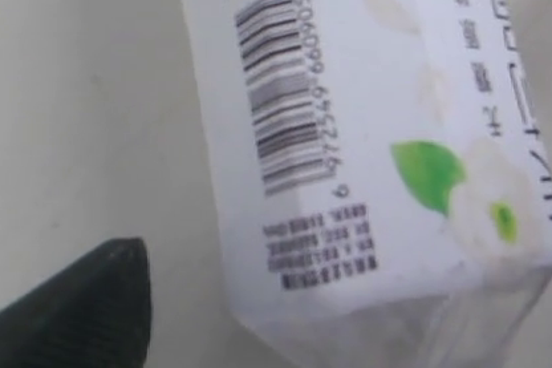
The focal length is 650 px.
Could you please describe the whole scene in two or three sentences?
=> A package with a mostly white printed wrapper and a clear-looking end lies at an angle on a plain, pale surface. Its wrapper shows printed text and a plant design. A dark gripper finger reaches in from the lower left, and the picture is slightly blurry.
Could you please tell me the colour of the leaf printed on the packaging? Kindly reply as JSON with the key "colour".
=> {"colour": "green"}
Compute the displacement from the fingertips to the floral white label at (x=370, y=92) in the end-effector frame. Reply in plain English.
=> Approximately 0.1 centimetres left, 3.9 centimetres up and 0.4 centimetres back.
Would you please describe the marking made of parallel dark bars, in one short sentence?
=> It is a barcode of black bars on a white background, with a row of digits printed alongside it.
